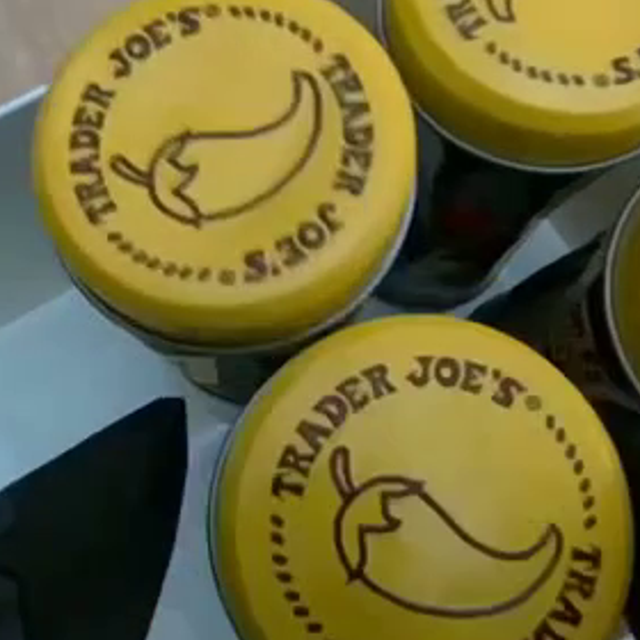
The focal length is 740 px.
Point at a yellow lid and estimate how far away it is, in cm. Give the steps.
Pixel: (225, 133)
Edges: (35, 161), (414, 161)
Size in pixels = 414 - 35 = 379 px
True size ~ 4.6 cm
Distance from the camera = focal length * true size / size in pixels = 740 * 4.6 / 379 = 9.0 cm
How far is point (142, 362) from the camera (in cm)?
19.3
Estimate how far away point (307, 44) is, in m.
0.094
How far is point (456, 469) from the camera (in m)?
0.082
